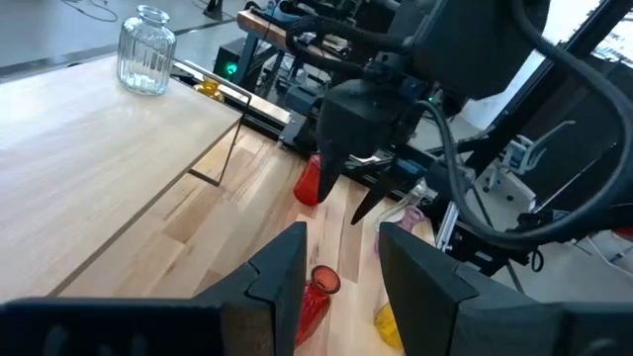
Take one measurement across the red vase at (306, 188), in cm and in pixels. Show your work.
Real size ~ 8.3 cm
Endpoints: (305, 203), (308, 162)
Size in the image = sqrt((308 - 305)**2 + (203 - 162)**2) = 41 px
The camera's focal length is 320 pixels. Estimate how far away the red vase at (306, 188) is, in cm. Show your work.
Depth = focal length * real size / size in the image = 320 * 8.3 / 41 = 64.8 cm
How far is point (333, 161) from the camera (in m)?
0.30
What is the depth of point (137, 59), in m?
0.39
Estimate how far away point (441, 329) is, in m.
0.07
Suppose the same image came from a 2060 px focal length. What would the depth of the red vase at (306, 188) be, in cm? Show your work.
Depth = focal length * real size / size in the image = 2060 * 8.3 / 41 = 417.0 cm
